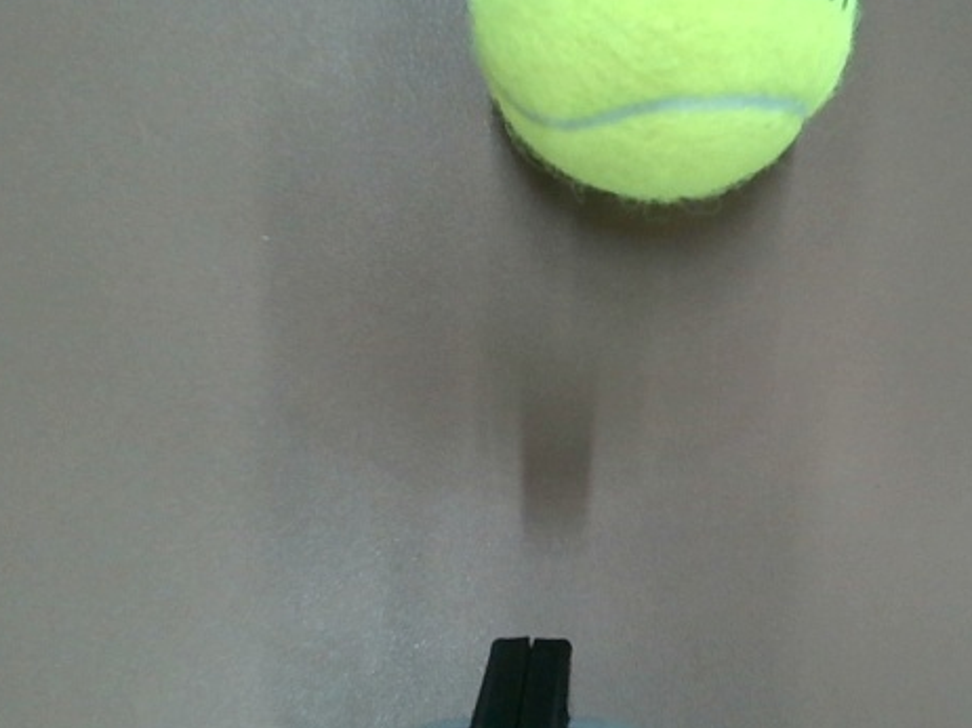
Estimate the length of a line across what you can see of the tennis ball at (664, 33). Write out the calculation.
Physical size ≈ 6.3 cm
Edges: (474, 33), (853, 33)
Size in the image = 853 − 474 = 379 px
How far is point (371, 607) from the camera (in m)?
0.191
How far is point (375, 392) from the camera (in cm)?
18.2
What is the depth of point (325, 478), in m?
0.184
